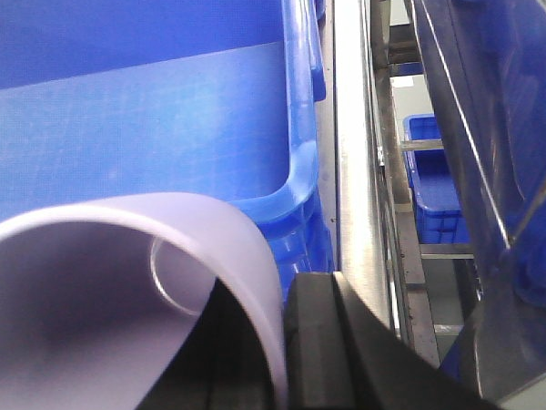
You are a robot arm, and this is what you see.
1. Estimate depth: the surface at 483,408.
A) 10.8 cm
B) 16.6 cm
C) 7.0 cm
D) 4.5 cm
C
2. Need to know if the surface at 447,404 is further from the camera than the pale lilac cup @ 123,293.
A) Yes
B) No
B
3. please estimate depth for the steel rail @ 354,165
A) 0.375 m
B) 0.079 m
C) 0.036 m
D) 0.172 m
A
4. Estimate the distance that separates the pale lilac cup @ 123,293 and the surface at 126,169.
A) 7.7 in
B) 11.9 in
B
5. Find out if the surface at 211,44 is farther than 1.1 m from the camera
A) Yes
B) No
B
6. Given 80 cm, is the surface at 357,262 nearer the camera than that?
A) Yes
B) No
A
